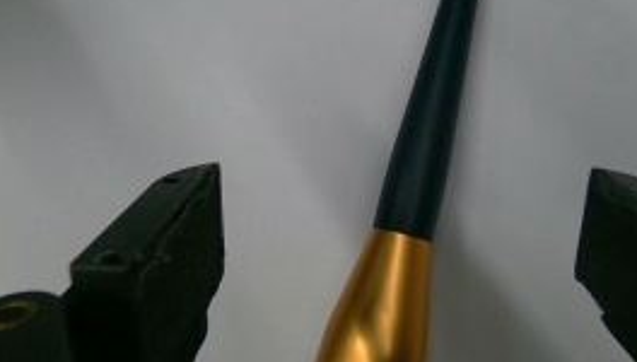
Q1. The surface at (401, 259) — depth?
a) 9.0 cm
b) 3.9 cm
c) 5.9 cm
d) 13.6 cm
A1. d

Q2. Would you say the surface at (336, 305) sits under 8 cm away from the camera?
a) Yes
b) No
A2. b

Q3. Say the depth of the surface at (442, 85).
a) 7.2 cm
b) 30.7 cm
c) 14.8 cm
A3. c

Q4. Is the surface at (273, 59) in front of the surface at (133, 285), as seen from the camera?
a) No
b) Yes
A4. a

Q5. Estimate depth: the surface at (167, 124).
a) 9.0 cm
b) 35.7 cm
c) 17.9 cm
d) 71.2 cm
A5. c

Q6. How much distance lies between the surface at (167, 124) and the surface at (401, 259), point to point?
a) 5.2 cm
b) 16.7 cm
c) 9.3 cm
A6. c

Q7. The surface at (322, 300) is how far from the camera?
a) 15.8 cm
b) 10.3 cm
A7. a

